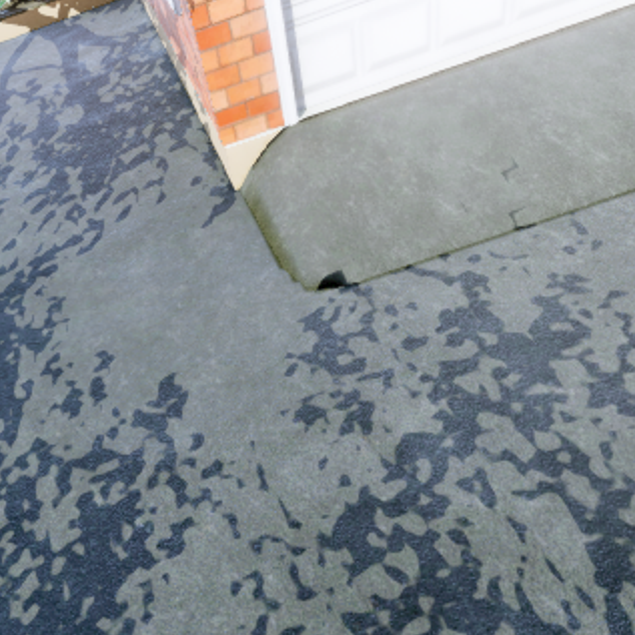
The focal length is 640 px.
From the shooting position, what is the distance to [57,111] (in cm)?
593

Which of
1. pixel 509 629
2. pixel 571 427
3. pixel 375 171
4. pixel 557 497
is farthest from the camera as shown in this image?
pixel 375 171

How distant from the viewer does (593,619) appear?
7.72ft

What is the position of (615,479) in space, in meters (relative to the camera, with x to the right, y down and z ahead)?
(1.10, 0.63, 2.72)

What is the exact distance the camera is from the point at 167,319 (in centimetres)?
365

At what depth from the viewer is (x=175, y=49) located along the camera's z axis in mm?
5445

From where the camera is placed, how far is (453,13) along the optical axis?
4.41m

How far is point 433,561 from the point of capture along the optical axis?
2528 millimetres

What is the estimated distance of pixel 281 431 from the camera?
3016 millimetres

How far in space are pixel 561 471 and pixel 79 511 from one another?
2.06m

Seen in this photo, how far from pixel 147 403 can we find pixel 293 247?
4.26 ft

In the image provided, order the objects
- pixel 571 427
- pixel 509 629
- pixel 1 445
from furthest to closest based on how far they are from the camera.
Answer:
pixel 1 445, pixel 571 427, pixel 509 629

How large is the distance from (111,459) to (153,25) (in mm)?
5755

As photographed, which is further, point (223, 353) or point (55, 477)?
point (223, 353)

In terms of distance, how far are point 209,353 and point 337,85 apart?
82.7 inches

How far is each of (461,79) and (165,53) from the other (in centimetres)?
337

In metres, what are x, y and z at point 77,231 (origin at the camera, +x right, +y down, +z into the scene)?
(-1.75, -0.62, 4.43)

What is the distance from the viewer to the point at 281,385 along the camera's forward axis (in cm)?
322

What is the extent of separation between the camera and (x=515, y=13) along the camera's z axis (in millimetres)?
4577

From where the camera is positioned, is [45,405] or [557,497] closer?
[557,497]

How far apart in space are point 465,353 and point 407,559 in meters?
1.09

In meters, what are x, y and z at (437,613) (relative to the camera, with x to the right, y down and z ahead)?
(0.41, 1.07, 2.39)
